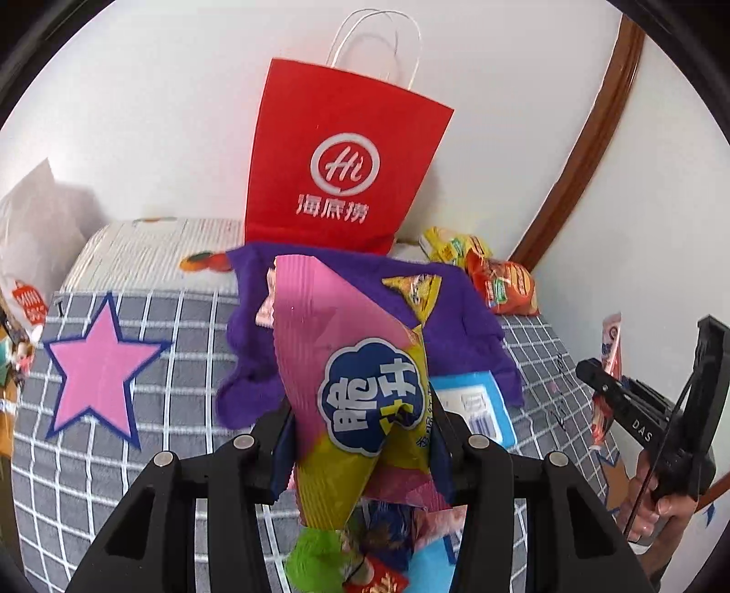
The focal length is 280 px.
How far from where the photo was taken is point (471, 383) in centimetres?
25.9

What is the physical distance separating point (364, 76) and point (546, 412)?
1.648 feet

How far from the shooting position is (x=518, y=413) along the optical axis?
1.065 ft

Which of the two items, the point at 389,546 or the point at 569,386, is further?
the point at 569,386

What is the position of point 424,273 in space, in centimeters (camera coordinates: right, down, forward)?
(10.1, -6.7, 42.7)

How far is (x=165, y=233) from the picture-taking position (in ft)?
1.146

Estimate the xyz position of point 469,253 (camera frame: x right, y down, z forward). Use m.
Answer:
(0.201, -0.115, 0.473)

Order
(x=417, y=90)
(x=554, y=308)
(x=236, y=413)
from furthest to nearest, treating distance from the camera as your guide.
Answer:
(x=554, y=308), (x=417, y=90), (x=236, y=413)

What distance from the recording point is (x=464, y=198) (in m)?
0.524

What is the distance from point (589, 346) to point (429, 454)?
70.1 cm

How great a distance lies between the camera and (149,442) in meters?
0.176

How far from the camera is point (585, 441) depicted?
0.316 meters

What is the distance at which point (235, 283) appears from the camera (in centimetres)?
33.0

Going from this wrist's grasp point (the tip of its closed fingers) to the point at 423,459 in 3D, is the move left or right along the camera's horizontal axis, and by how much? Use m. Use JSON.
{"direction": "right", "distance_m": 0.023}

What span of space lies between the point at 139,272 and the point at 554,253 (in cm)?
88.8

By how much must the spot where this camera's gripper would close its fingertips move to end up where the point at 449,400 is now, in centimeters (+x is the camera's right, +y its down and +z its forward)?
(8.2, 4.1, 10.8)

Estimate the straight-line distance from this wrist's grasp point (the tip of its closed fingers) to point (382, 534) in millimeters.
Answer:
151

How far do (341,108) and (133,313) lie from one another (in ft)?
1.070

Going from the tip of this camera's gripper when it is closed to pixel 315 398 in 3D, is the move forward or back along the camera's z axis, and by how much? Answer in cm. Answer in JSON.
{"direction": "back", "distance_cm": 4.7}

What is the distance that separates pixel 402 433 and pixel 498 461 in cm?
3.3

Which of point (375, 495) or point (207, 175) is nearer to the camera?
point (375, 495)

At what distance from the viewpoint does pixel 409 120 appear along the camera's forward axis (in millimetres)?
268

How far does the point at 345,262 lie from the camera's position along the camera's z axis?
0.381 meters

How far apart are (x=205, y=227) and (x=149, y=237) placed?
96 millimetres

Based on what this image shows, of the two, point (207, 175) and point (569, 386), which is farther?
point (569, 386)

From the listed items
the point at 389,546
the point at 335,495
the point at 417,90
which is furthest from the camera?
the point at 417,90

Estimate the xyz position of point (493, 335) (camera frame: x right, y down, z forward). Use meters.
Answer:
(0.191, 0.027, 0.365)
